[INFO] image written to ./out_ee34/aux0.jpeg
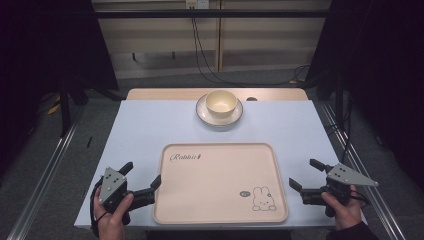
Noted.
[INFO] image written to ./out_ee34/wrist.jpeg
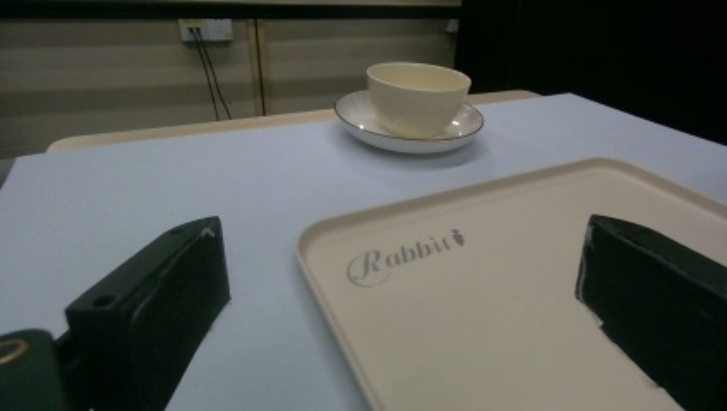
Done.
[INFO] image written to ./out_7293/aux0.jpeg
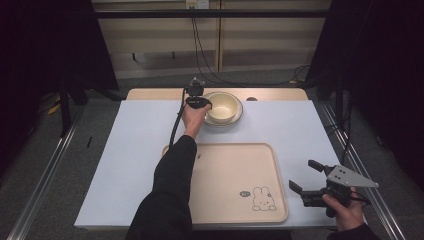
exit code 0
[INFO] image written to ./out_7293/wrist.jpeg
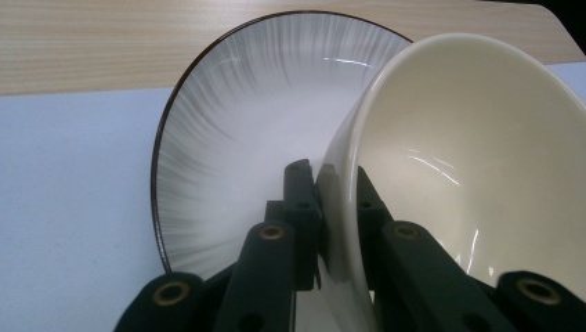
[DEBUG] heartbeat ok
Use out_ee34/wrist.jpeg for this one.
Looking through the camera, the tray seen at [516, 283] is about 10 inches away.
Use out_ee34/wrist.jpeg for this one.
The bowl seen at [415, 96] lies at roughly 15 inches from the camera.
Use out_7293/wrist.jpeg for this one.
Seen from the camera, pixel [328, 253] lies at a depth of 3 inches.
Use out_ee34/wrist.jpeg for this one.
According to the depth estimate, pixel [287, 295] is 10 inches from the camera.
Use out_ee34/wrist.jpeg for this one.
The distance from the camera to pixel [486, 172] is 16 inches.
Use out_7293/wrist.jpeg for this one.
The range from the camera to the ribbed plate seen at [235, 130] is 5 inches.
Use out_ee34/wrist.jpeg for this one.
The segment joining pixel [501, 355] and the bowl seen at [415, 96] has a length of 11 inches.
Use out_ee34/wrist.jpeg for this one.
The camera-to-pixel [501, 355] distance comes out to 8 inches.
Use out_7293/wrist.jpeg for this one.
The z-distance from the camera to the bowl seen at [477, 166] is 5 inches.
